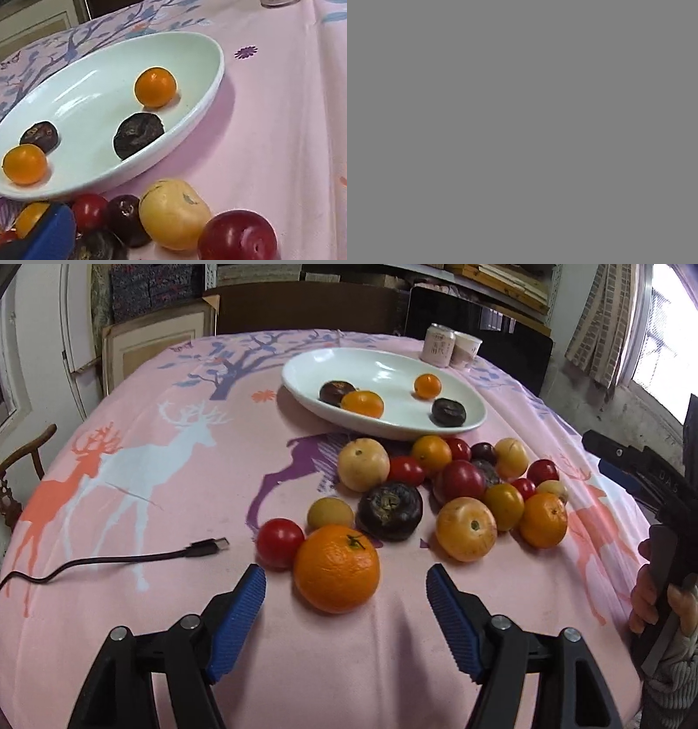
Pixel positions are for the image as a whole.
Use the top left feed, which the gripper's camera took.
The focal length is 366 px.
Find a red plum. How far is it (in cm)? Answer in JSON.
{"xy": [238, 248], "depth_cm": 15.7}
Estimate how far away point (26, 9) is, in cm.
128.8
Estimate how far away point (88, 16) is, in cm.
125.5
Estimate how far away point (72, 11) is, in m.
1.26
